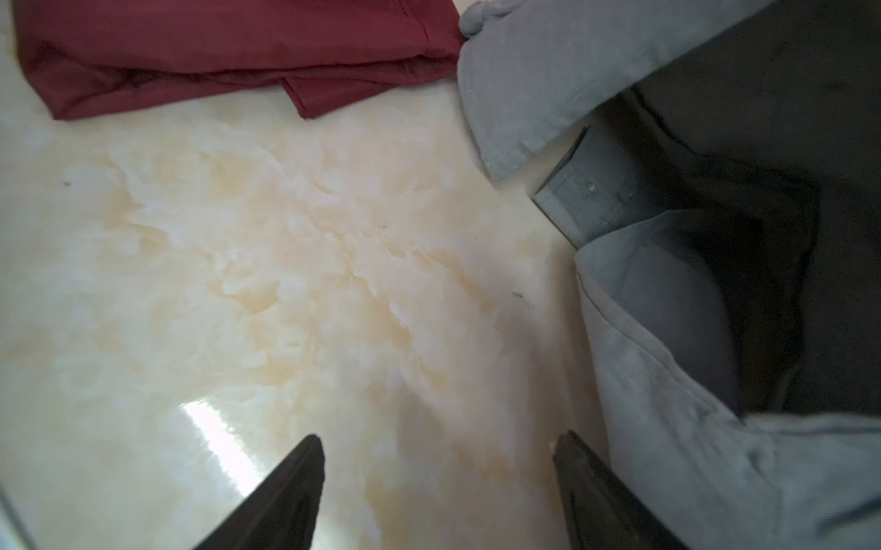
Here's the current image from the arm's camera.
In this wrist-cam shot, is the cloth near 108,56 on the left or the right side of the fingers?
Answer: Left.
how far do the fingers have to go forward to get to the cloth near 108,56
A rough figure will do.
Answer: About 12 cm.
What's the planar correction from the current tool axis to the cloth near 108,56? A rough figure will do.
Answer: Left: 16 cm, up: 11 cm.
